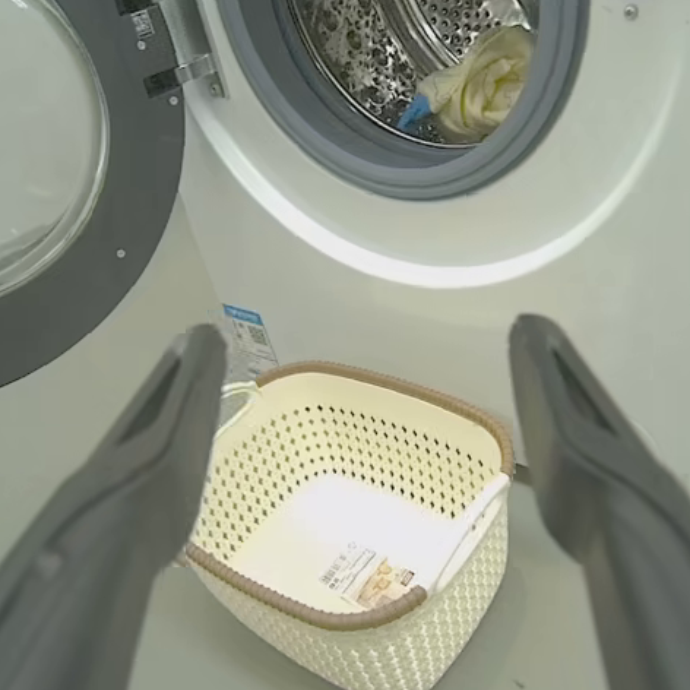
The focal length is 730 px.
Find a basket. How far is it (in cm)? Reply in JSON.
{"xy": [350, 538], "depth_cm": 69.3}
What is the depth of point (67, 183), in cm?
60.8
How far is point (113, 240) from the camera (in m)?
0.650
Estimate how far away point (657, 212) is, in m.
0.480
